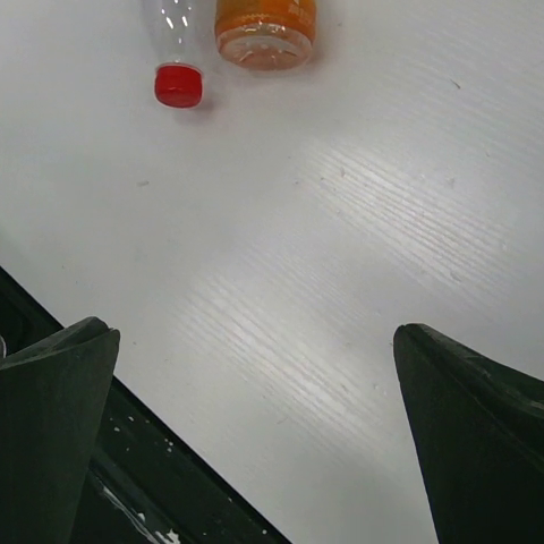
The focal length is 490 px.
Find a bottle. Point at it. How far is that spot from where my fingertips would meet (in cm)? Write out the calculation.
Where the fingertips would meet: pixel (253, 329), depth: about 14.9 cm
Bottle: pixel (263, 27), depth: about 28.7 cm
Ahead = object depth - fingertip depth = 28.7 - 14.9 = 13.8 cm
Right of the fingertips: about 0.4 cm
Down from the fingertips: about -16.1 cm
Straight-line distance = sqrt(ahead^2 + right^2 + down^2) = sqrt(13.8^2 + 0.4^2 + (-16.1)^2) = 21.2 cm
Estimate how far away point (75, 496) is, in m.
0.120
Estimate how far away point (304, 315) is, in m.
0.328
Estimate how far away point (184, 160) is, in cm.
36.4
